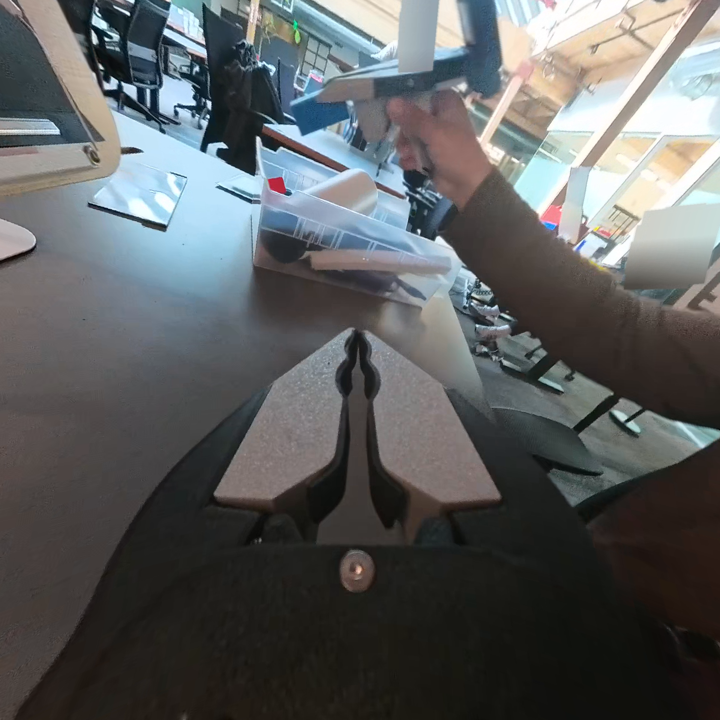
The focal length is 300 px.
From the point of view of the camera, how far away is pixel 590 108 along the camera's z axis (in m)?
5.00

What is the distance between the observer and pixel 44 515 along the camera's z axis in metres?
0.14

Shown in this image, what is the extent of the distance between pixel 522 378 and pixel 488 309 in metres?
0.72

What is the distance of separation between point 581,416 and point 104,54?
4.79 m

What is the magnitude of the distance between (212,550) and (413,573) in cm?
3.6

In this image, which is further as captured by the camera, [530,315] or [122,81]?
[122,81]

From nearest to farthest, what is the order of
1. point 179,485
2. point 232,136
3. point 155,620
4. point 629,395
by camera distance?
point 155,620
point 179,485
point 629,395
point 232,136

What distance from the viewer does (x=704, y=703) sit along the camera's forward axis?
221mm

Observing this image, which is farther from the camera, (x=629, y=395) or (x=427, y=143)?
(x=629, y=395)

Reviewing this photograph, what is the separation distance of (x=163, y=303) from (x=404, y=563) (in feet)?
0.95

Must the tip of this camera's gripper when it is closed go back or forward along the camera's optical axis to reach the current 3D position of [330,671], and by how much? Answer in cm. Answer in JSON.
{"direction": "back", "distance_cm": 11.2}

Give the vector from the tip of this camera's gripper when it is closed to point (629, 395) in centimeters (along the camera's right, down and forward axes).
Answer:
(35.4, 6.1, 24.5)

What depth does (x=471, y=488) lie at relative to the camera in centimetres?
6.7

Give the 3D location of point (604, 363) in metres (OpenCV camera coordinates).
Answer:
(0.322, 0.005, 0.397)

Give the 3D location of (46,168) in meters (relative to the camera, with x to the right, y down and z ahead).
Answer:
(-0.187, -0.114, 0.180)

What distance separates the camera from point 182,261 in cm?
32.1

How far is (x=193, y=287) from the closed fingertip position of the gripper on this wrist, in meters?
0.23

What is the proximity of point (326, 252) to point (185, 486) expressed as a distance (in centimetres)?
35.5

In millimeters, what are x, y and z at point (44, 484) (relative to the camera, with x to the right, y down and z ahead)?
(-150, 60, 144)

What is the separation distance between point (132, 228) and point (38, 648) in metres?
0.35

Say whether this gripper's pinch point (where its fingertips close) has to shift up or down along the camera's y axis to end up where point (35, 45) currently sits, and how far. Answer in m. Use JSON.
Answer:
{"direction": "up", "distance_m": 0.192}

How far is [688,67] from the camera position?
10.389ft

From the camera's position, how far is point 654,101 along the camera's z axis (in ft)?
13.63

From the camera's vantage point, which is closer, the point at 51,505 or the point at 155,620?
the point at 155,620

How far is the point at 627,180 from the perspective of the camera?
4.42 m

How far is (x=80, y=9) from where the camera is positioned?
177.0cm

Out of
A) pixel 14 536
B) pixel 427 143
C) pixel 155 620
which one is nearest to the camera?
pixel 155 620
